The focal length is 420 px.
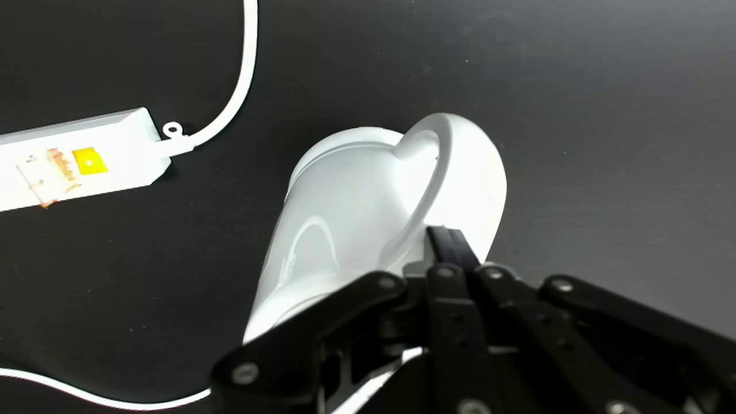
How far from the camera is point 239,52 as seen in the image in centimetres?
30.2

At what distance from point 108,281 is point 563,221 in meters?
0.430

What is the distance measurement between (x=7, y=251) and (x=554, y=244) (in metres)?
0.505

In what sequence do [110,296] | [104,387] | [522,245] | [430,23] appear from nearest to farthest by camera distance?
[430,23] → [522,245] → [110,296] → [104,387]

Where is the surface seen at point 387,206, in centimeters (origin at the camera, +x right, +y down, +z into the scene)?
(0.9, -0.1, 22.7)

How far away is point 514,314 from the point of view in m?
0.101

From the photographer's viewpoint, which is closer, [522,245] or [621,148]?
[621,148]

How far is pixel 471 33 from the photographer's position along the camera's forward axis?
297 millimetres

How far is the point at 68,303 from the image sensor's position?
423 millimetres

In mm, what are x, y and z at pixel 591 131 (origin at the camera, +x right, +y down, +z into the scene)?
(175, -61, 334)

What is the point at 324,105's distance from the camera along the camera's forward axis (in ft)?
1.054

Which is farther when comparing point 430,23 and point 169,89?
point 169,89

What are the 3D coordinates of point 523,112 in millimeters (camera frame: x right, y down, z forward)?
(118, -75, 325)

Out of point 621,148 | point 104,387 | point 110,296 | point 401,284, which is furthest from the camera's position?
point 104,387

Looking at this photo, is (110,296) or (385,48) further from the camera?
(110,296)

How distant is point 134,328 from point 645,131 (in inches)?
20.13

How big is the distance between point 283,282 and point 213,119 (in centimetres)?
17.9

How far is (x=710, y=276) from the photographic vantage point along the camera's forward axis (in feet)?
1.345

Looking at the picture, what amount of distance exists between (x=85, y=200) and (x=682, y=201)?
1.693 ft

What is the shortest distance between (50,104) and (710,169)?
529 millimetres

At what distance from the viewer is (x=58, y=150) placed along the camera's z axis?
30.3 cm

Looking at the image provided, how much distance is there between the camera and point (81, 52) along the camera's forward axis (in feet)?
0.989

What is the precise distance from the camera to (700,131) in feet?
1.097
